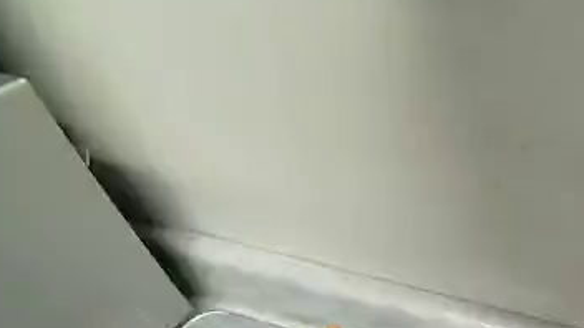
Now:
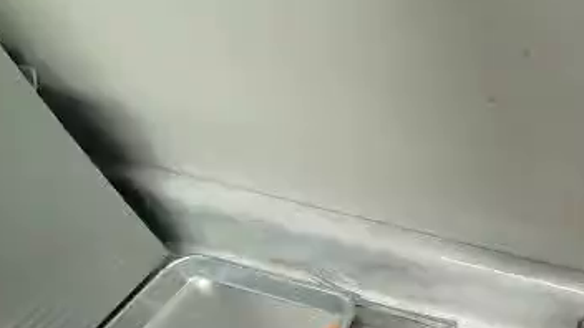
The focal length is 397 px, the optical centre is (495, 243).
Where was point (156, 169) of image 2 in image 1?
[187, 231]
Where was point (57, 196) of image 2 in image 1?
[101, 260]
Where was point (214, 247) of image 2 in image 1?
[235, 305]
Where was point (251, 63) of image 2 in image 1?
[286, 146]
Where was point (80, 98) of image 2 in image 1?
[126, 169]
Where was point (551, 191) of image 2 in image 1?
[550, 257]
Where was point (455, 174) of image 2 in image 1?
[463, 241]
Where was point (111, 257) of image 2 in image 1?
[142, 314]
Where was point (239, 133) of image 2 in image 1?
[268, 202]
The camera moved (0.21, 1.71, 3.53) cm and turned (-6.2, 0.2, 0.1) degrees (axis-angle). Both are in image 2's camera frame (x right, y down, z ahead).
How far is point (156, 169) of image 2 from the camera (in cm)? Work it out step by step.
Same point in image 1: (187, 231)
Lens distortion: small
Corrected for the turn = (187, 231) rotated by (6.2, -0.2, -0.1) degrees = (182, 188)
Parallax in x = 182 - 156 = 26 px
Pixels from centre = 182 - 495 = -313 px
Depth = (focal length * move right - pixels from centre * move ahead) / parallax = (397 * 0.21 - (-313) * 3.53) / 26 = (83.37 - (-1104.89)) / 26 = 1188.26 / 26 = 45.7 cm
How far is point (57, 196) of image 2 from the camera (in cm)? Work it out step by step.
Same point in image 1: (101, 260)
Lens distortion: too large to triangulate
Depth ~ 33.1 cm
